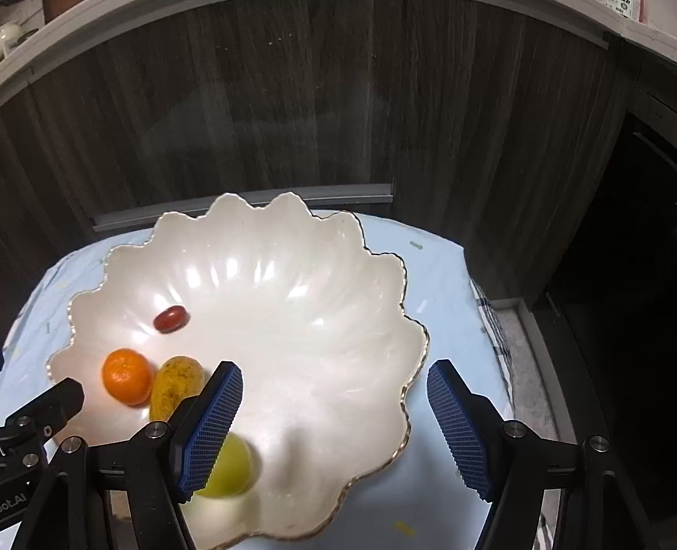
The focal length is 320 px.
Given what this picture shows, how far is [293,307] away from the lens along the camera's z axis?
275 mm

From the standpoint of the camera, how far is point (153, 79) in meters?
0.328

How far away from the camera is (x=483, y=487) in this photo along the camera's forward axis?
2.42 inches

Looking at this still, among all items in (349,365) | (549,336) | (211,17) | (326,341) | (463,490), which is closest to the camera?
(463,490)

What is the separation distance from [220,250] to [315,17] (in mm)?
305

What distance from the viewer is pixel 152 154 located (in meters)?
0.418

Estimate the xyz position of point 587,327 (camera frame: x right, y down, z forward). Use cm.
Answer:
(50.9, 10.4, 50.1)

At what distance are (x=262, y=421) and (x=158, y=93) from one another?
0.436 meters

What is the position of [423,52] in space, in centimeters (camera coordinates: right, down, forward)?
(11.1, -29.1, 33.4)

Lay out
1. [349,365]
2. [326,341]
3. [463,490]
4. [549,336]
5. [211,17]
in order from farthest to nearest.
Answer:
1. [549,336]
2. [211,17]
3. [326,341]
4. [349,365]
5. [463,490]

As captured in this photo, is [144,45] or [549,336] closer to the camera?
[144,45]

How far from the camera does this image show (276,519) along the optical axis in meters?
0.133

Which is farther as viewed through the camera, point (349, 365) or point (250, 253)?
point (250, 253)

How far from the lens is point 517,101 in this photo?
37.8 centimetres

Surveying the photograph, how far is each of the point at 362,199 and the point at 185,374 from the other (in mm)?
395

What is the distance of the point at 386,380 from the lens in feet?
0.636

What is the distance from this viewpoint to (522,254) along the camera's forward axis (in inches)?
24.88

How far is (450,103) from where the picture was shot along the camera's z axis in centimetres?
39.2

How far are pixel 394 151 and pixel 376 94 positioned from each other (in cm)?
9.6

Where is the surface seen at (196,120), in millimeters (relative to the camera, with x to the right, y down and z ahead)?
(-204, -224, 389)

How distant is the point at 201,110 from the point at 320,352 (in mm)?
369

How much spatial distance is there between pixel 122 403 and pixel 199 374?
0.080 meters

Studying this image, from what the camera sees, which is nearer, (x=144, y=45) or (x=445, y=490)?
(x=445, y=490)
